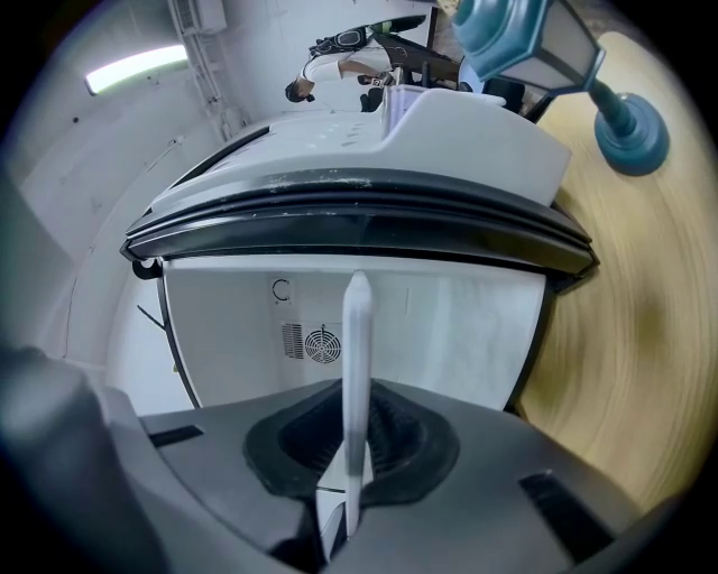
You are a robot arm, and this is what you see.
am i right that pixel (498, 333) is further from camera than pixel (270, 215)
yep
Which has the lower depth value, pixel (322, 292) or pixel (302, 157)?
The nearer one is pixel (302, 157).
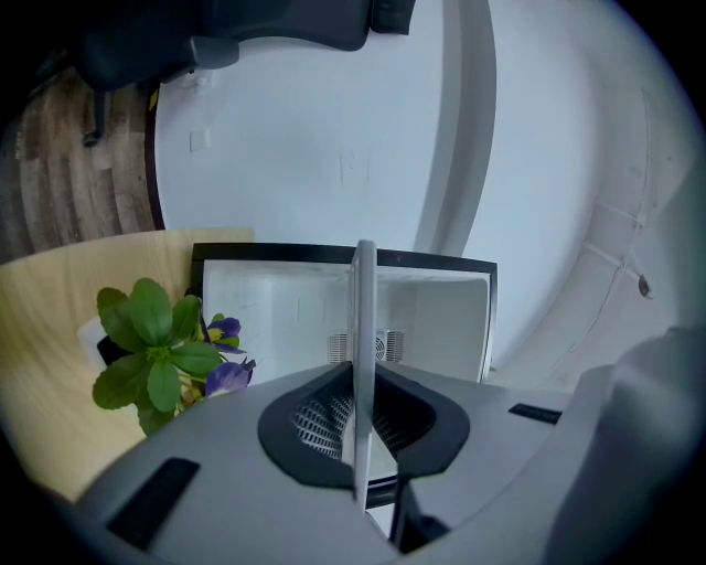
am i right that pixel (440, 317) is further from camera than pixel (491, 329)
yep
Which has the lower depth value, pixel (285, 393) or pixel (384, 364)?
The nearer one is pixel (285, 393).
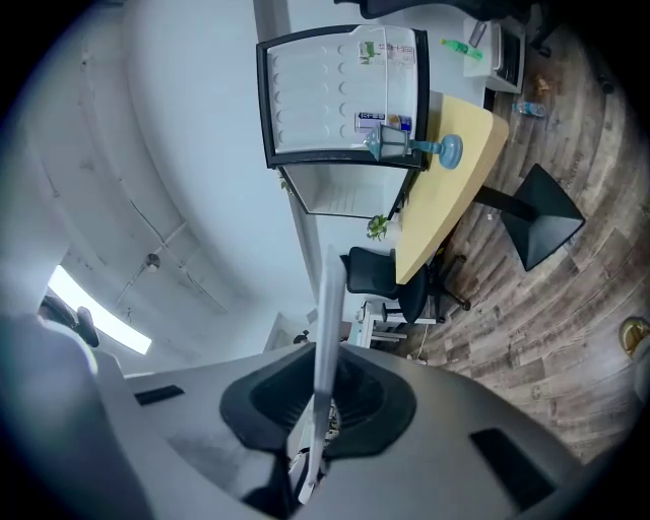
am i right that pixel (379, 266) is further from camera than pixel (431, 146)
yep
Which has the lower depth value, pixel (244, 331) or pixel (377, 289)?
The nearer one is pixel (377, 289).
